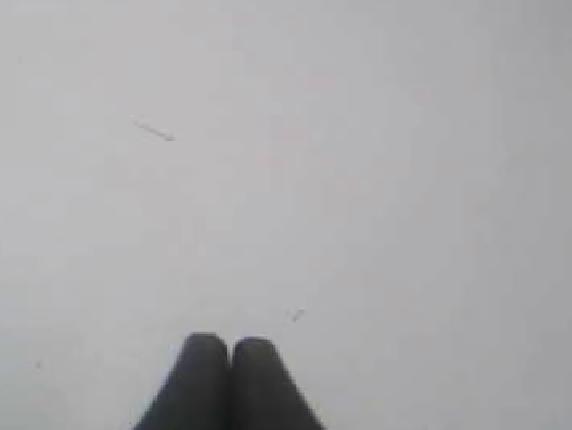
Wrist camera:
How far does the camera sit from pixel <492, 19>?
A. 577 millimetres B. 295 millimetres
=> A
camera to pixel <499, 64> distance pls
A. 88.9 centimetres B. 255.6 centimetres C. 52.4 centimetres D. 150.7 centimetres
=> C
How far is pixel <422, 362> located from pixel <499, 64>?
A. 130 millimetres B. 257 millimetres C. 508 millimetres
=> B
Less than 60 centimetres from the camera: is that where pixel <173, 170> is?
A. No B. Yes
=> B
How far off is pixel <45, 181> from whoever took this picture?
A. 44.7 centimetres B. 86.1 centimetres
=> A
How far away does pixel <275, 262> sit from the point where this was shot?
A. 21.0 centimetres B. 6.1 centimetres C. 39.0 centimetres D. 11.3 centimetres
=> C
